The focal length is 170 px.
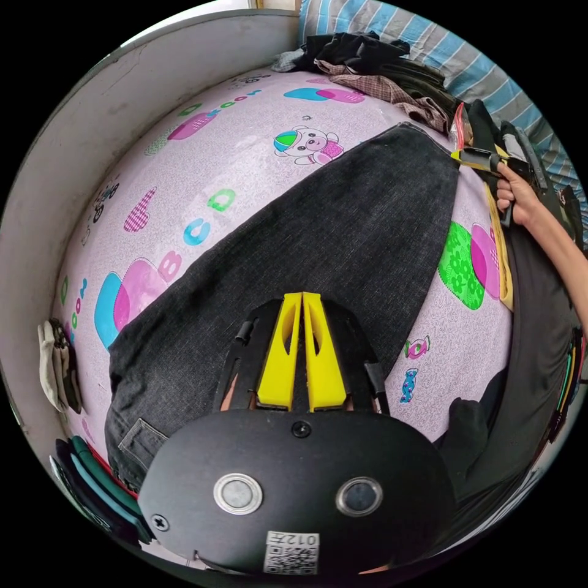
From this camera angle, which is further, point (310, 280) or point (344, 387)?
point (310, 280)

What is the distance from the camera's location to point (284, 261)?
18.1 cm

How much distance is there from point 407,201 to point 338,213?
0.114 meters

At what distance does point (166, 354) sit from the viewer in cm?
16.7

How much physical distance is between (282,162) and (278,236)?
0.143 metres

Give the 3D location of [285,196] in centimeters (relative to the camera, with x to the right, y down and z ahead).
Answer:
(-1.4, -12.4, 18.7)

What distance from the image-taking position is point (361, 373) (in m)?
0.070

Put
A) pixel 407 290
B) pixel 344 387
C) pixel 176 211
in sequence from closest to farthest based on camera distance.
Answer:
pixel 344 387, pixel 407 290, pixel 176 211

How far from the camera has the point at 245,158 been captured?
0.716 feet

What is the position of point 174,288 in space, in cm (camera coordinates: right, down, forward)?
(-13.9, -1.1, 16.7)

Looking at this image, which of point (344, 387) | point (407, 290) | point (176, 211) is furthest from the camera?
point (176, 211)

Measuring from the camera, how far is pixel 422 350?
0.177m

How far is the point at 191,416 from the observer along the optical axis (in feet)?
0.536

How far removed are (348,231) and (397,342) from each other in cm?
13.9

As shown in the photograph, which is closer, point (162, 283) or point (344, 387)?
point (344, 387)

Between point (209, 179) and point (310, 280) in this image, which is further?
point (209, 179)

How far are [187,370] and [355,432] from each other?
19.7cm

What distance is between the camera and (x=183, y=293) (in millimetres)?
166

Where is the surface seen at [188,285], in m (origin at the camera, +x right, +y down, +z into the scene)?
(-0.119, -0.014, 0.166)

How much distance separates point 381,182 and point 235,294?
252mm

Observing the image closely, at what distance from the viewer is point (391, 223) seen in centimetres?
18.8

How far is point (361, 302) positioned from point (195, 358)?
0.643ft

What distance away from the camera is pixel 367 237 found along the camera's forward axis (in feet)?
0.605
